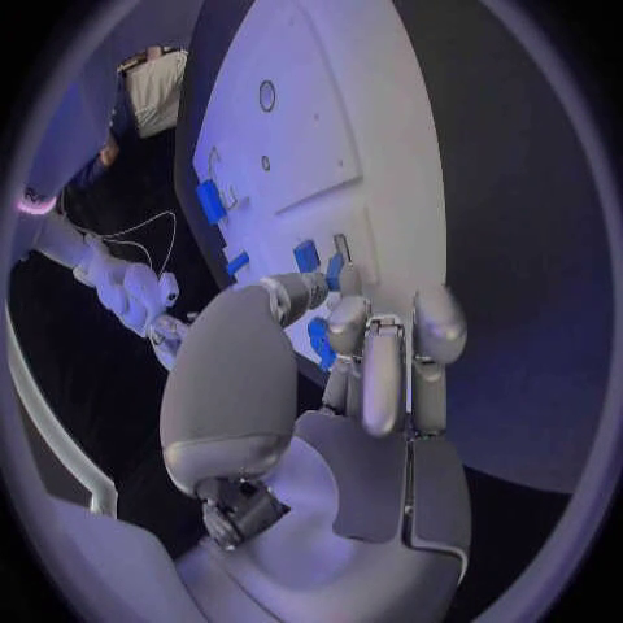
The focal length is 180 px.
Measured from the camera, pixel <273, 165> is 139 millimeters away.
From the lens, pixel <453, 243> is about 87 millimeters away.
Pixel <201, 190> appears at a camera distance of 223 millimeters.
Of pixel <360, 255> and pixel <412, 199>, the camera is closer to pixel <412, 199>.
